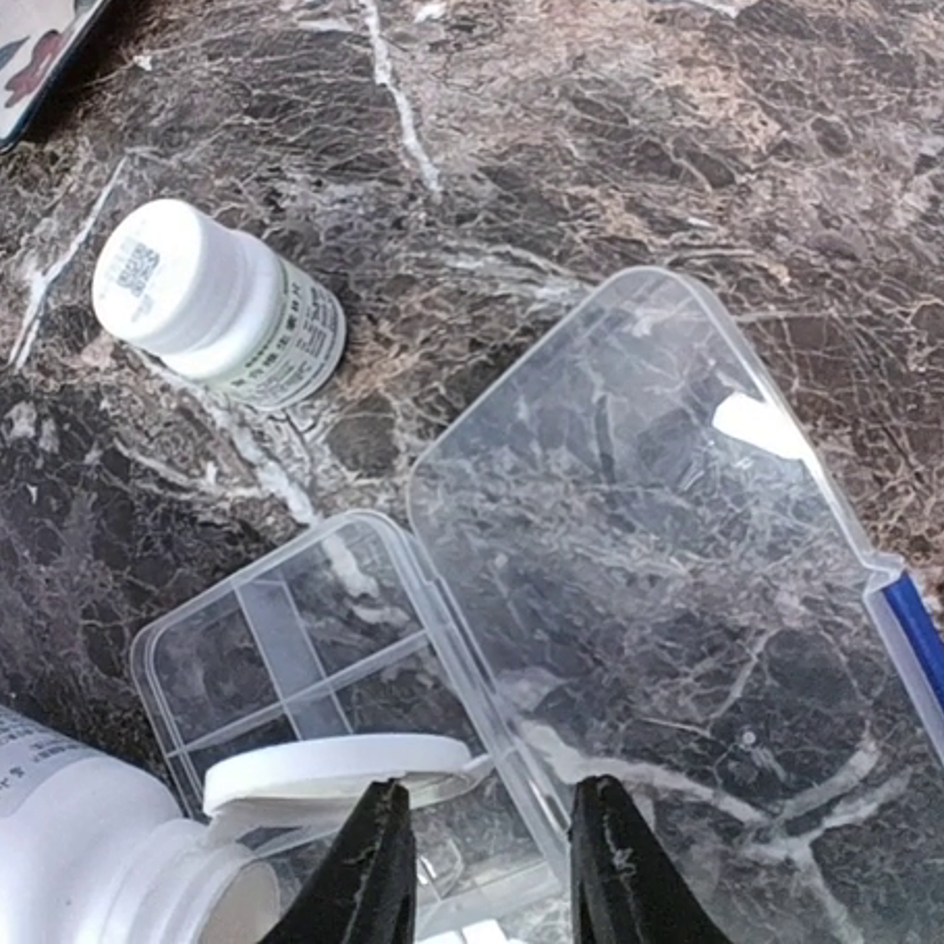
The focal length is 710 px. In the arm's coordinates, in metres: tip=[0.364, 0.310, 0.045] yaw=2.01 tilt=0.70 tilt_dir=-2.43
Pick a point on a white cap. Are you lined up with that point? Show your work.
White cap: at (167, 289)
Going straight down, the gripper lands at: (533, 761)
Error right in the picture ≈ -0.050 m
Error up in the picture ≈ 0.078 m
Picture right, in the arm's axes = (cos(yaw), sin(yaw)) = (cos(2.01), sin(2.01)) = (-0.425, 0.905)
Picture up, in the arm's axes = (-sin(yaw), cos(yaw)) = (-0.905, -0.425)
Move = error right × picture right + error up × picture up = -0.050 × (-0.425, 0.905) + 0.078 × (-0.905, -0.425) = (-0.049, -0.078) m
New position = tip + move = (0.364, 0.310) + (-0.049, -0.078) = (0.315, 0.232) m
Length of the move = √((-0.049)² + (-0.078)²) = 0.092 m
Lined up (within 0.02 m)? 0.092 ≥ 0.02, so no
